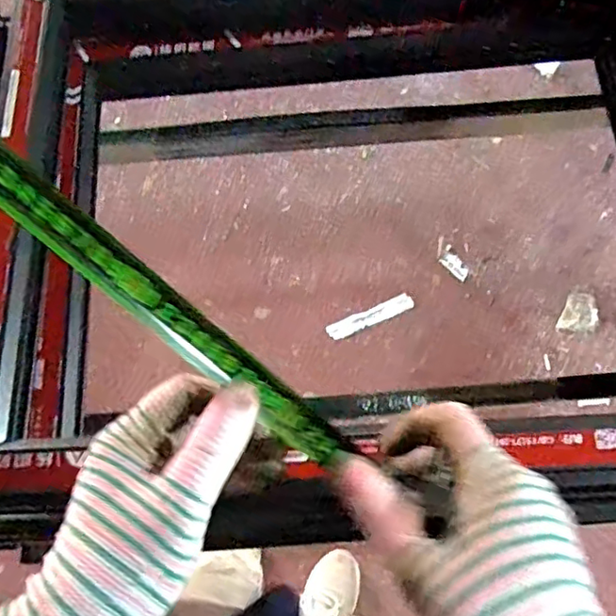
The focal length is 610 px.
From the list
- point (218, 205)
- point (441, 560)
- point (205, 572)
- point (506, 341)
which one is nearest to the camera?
point (441, 560)

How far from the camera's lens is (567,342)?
5.030ft

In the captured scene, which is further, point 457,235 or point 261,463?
point 457,235

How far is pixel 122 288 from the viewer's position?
11.06 inches

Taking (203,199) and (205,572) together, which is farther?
(203,199)

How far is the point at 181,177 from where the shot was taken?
1.732 metres

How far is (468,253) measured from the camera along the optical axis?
1634mm

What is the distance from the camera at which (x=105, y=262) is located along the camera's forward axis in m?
0.277

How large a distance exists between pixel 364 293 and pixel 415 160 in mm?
433

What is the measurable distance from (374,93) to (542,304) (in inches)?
31.50

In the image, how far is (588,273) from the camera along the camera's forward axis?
1604mm

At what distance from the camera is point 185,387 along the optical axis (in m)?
0.307

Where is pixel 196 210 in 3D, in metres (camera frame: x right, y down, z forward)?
(-0.315, -0.275, 1.716)

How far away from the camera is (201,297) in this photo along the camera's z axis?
1.582 metres

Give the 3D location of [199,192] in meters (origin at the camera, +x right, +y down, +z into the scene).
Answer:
(-0.309, -0.327, 1.726)

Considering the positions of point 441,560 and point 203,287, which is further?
point 203,287

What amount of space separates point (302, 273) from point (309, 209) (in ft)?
0.659

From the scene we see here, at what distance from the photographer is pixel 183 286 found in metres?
1.600

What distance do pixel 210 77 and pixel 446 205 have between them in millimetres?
1099

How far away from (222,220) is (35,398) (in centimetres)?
121.6

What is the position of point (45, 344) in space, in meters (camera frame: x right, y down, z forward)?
(-0.236, 0.033, 0.547)

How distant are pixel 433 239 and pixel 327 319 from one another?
37.0 cm

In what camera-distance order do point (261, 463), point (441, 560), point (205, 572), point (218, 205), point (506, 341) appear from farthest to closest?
point (218, 205) → point (506, 341) → point (205, 572) → point (261, 463) → point (441, 560)
